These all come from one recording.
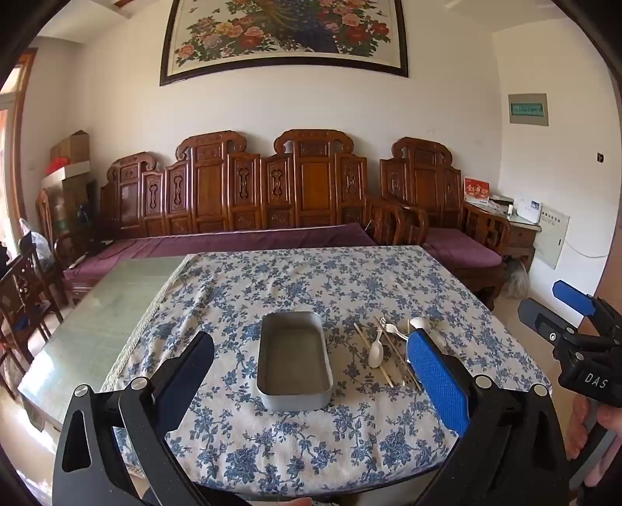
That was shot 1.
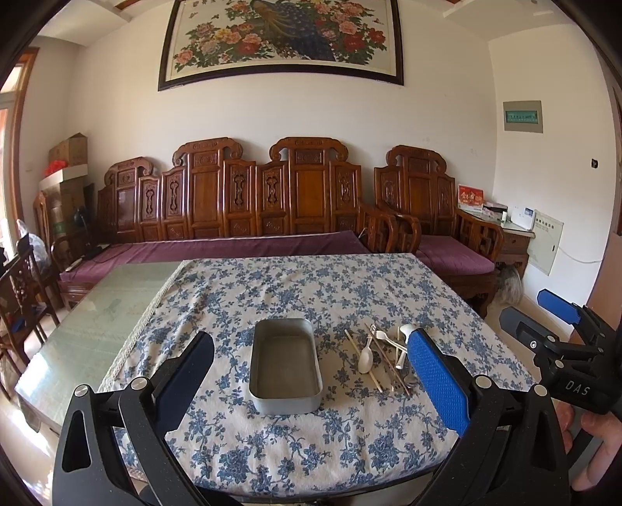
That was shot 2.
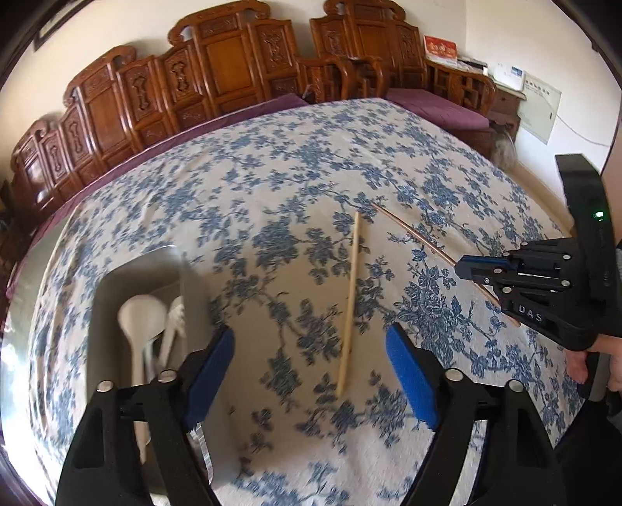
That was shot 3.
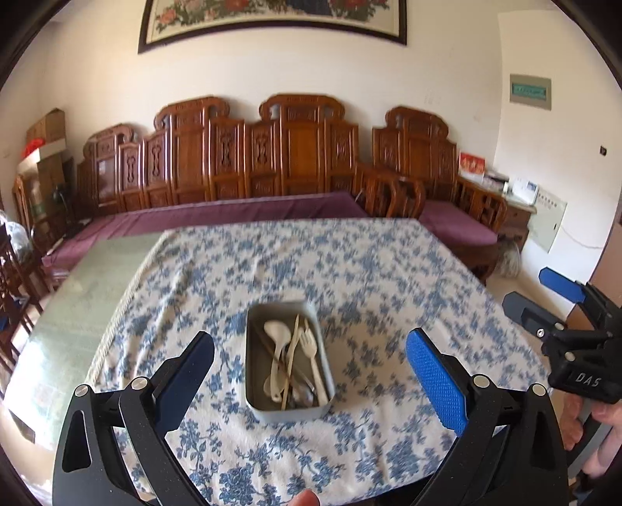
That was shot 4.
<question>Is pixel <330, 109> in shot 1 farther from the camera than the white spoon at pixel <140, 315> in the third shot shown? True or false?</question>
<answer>True.</answer>
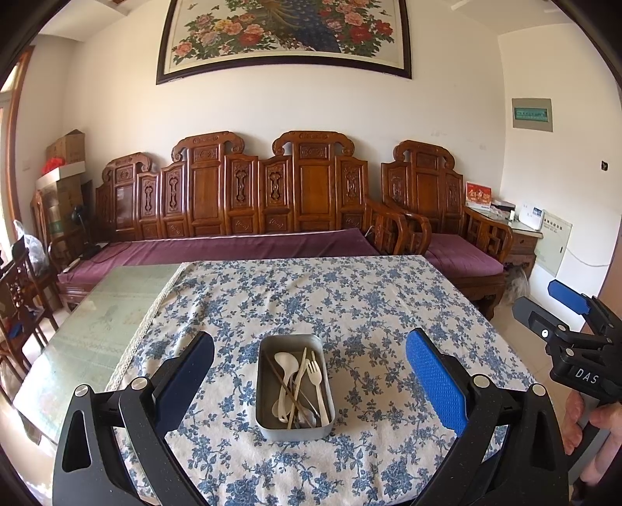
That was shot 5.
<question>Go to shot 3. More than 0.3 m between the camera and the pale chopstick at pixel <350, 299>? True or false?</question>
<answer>False.</answer>
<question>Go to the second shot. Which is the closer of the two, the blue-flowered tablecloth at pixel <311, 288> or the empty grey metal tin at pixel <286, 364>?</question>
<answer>The empty grey metal tin.</answer>
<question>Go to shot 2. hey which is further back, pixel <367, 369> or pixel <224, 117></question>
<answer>Pixel <224, 117>.</answer>
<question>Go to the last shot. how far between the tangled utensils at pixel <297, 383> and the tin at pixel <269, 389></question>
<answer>0.056 m.</answer>
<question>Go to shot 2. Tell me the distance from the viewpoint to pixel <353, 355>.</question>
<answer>0.485 m.</answer>
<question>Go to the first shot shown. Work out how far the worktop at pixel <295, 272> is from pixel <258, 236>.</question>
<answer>0.697 m.</answer>
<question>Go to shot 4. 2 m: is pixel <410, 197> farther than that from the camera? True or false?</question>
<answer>False.</answer>
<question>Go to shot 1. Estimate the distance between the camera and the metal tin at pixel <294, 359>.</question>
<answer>0.449 m.</answer>
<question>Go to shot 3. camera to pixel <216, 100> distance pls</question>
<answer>0.902 m.</answer>
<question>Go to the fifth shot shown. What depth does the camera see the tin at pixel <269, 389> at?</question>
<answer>0.402 m.</answer>
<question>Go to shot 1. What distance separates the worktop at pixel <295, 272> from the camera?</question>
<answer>0.769 m.</answer>
